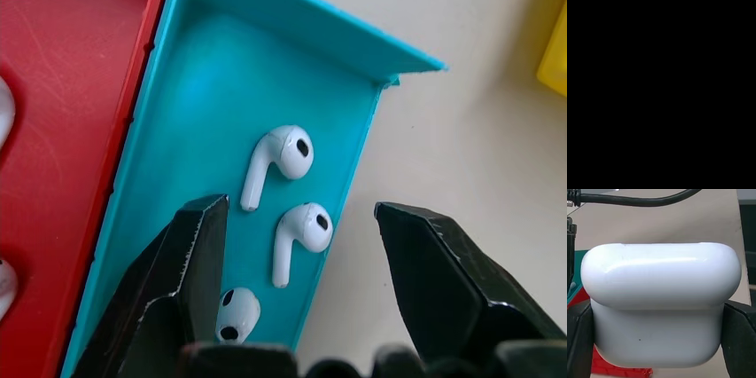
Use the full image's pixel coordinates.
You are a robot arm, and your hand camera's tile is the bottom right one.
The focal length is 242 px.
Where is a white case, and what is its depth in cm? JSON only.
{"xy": [660, 303], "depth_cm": 7.2}
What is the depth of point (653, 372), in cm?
15.0
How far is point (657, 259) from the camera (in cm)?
7.0
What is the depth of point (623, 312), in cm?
8.2
